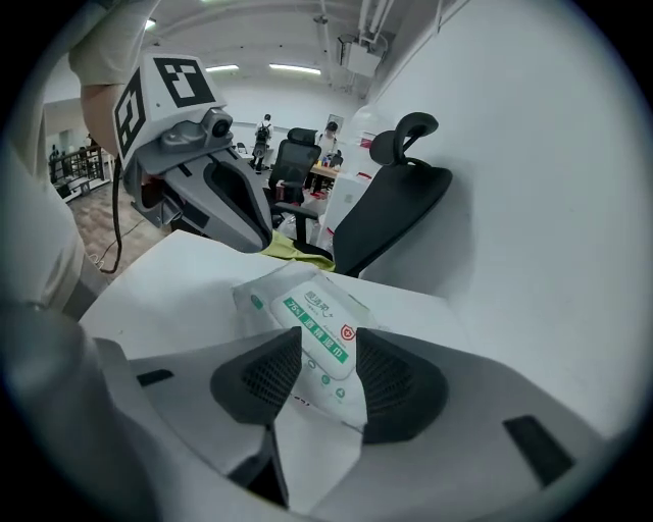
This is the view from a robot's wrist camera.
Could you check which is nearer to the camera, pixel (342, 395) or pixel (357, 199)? Pixel (342, 395).
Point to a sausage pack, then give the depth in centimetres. I don't see any sausage pack in this image.
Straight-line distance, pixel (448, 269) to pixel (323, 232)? 90.5 centimeters.
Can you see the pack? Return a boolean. True
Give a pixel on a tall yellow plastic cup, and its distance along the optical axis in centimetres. I can't answer that: there isn't a tall yellow plastic cup in the photo.
